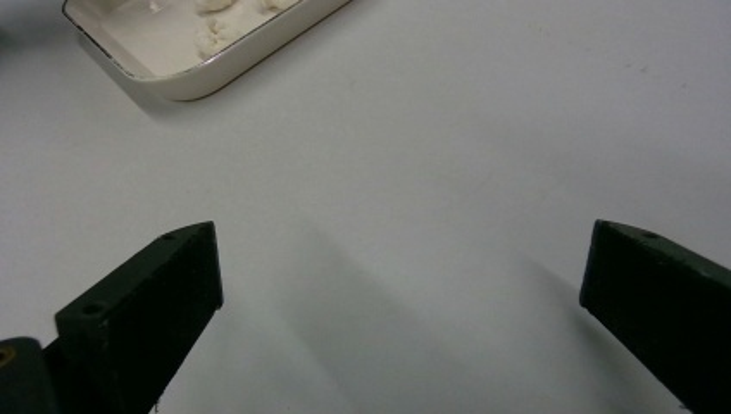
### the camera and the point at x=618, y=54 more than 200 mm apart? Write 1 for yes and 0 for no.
0

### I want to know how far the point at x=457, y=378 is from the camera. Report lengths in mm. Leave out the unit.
97

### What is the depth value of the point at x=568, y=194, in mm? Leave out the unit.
123

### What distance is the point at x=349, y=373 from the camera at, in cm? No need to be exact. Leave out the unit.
10

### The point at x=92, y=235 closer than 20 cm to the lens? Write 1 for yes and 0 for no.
1

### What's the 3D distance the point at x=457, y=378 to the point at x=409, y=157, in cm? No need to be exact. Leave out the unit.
8

